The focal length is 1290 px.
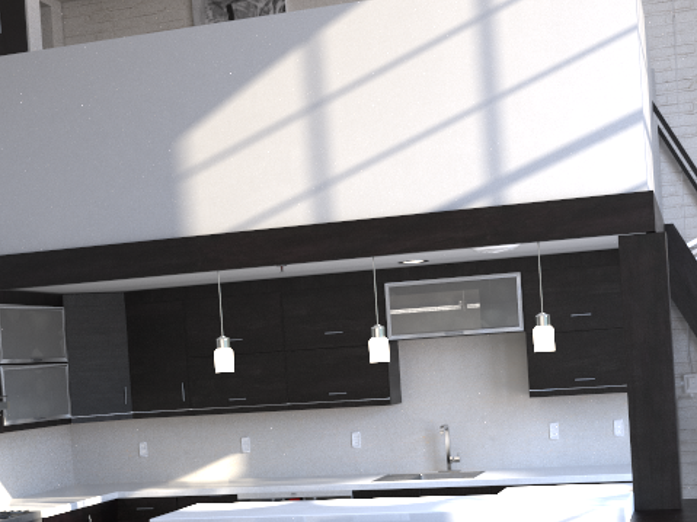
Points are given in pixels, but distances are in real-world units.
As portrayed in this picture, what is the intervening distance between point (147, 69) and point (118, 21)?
128 inches

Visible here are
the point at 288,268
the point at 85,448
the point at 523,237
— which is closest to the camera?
the point at 523,237

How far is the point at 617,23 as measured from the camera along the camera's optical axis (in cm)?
638

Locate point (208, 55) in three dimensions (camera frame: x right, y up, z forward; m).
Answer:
(-0.74, 1.07, 6.93)

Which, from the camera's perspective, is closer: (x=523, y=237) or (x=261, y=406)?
(x=523, y=237)

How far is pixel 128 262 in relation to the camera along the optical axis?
6951mm

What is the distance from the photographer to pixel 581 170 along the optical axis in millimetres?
6376

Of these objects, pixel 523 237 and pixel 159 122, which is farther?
pixel 159 122

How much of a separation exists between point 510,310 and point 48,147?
3126 mm

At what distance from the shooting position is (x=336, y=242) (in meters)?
6.65

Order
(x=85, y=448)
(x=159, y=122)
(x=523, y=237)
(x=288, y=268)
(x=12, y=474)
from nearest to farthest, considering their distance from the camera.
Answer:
(x=523, y=237) < (x=159, y=122) < (x=288, y=268) < (x=12, y=474) < (x=85, y=448)

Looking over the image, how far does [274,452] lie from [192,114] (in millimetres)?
3088

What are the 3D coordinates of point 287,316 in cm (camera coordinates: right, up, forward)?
(-42, -38, 882)

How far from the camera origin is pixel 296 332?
879cm

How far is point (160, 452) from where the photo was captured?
936 centimetres

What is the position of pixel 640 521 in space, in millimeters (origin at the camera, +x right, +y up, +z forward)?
(1317, -1172, 5780)

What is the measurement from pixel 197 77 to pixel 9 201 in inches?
50.5

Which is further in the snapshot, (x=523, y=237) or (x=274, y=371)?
(x=274, y=371)

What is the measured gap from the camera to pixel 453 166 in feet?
21.5

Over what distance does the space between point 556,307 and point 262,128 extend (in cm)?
254

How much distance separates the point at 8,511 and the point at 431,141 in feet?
11.6

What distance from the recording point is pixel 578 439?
858 centimetres

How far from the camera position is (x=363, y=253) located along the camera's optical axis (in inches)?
260
